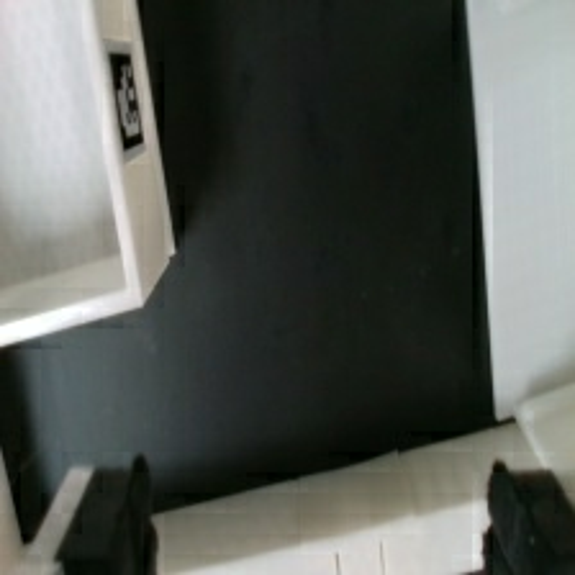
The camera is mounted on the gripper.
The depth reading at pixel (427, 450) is 8.0 in.
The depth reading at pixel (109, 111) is 5.6 in.
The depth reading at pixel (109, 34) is 5.8 in.
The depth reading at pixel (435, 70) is 7.0 in.
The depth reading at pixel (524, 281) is 7.5 in.
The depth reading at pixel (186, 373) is 7.9 in.
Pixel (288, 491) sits 8.0 in from the camera.
